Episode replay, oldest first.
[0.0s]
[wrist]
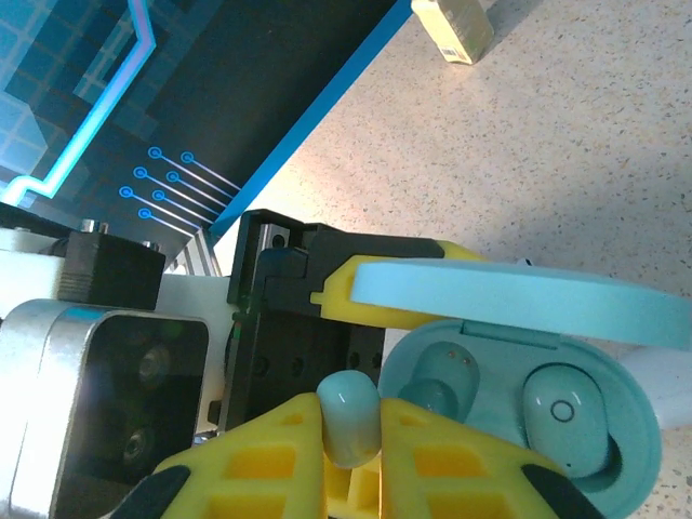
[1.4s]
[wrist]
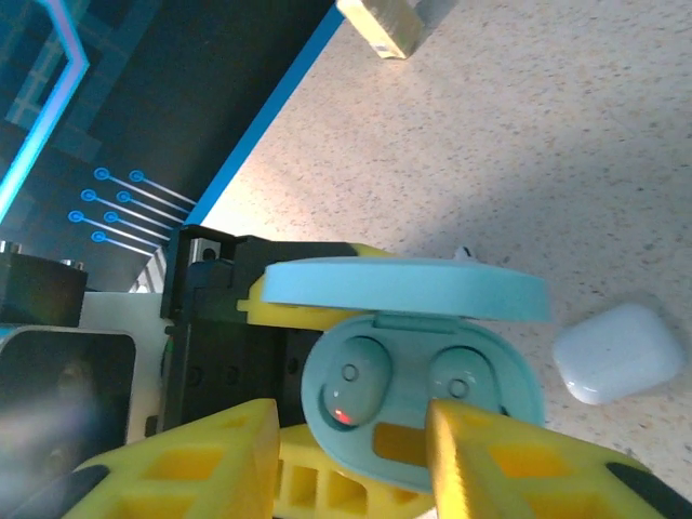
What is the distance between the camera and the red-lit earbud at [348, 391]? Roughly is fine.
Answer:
102 millimetres
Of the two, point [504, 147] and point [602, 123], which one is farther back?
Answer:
point [504, 147]
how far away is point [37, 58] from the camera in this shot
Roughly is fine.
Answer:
468 millimetres
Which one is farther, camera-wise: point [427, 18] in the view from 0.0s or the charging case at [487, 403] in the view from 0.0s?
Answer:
point [427, 18] in the view from 0.0s
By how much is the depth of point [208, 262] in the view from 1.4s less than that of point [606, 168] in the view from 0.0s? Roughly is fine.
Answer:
178 millimetres
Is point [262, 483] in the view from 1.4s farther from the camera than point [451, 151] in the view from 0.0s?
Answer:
no
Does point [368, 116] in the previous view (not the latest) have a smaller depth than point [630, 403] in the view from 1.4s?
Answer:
no
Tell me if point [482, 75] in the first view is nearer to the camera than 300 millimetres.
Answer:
no
